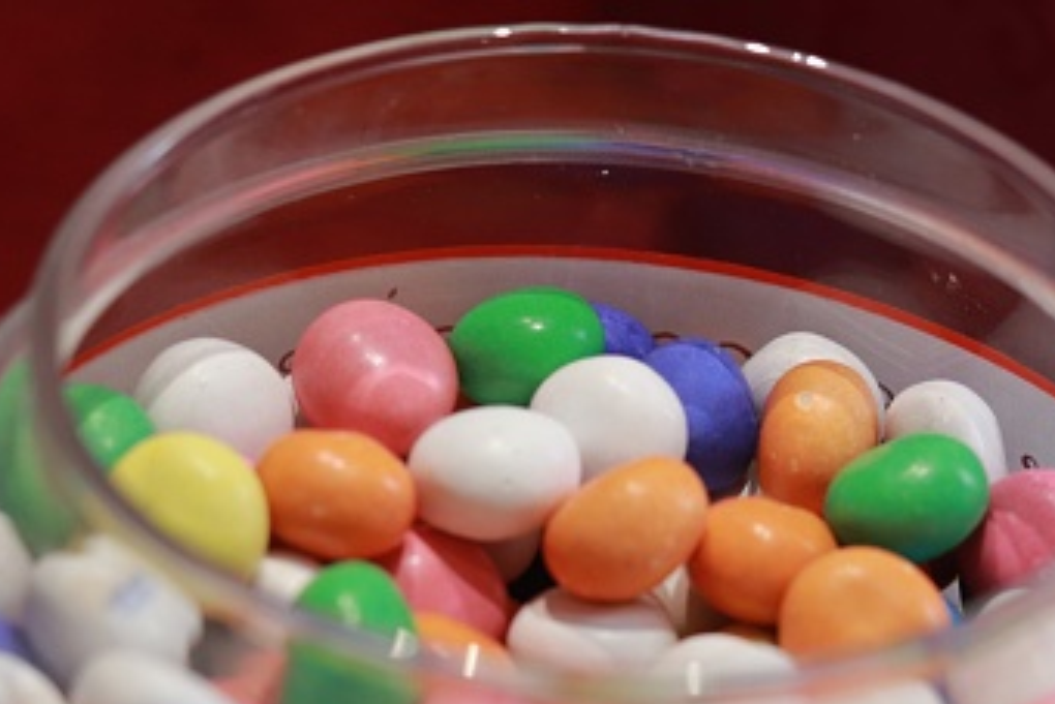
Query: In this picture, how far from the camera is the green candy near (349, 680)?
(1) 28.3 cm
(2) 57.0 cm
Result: (1)
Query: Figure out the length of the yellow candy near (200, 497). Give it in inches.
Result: 0.5 in
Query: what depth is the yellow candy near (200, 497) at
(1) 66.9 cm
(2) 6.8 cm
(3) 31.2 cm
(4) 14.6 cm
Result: (3)
